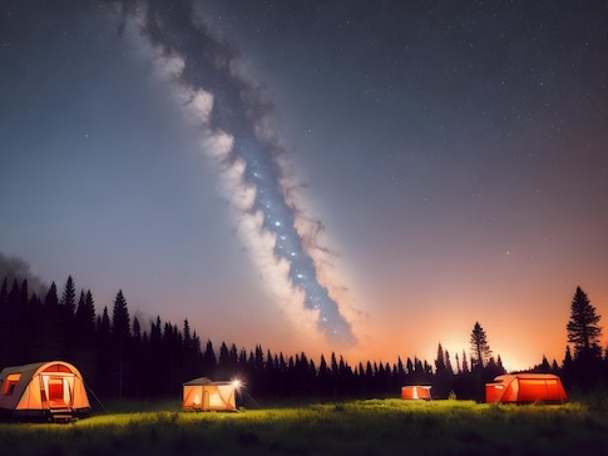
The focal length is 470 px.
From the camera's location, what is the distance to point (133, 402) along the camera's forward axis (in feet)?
131

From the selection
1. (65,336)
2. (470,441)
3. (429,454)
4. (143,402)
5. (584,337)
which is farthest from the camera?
(65,336)

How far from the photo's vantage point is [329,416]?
2231 cm

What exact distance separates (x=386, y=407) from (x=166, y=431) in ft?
60.1

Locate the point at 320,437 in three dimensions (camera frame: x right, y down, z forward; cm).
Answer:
(51, 654, 1432)

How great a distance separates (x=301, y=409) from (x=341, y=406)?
2975mm

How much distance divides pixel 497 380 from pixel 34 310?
58.4 metres

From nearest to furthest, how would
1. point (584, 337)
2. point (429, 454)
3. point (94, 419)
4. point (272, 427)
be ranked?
1. point (429, 454)
2. point (272, 427)
3. point (94, 419)
4. point (584, 337)

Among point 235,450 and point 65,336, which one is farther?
point 65,336

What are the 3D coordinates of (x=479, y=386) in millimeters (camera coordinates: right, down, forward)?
(15725, 14217, 41013)

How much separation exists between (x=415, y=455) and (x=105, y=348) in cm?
6978

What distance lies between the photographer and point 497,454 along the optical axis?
11269mm

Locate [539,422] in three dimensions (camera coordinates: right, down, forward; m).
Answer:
(9.09, 7.52, 17.58)

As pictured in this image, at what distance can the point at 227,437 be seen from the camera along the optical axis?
14719 millimetres

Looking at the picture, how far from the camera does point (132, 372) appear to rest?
246 feet

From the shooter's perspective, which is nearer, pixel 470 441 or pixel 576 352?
pixel 470 441

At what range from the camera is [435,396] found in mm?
58312

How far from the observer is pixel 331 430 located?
636 inches

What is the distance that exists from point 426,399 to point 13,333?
4823 centimetres

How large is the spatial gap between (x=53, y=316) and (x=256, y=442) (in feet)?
194

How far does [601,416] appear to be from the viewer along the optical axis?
65.6 ft

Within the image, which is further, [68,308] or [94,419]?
[68,308]

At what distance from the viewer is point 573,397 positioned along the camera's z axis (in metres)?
30.9
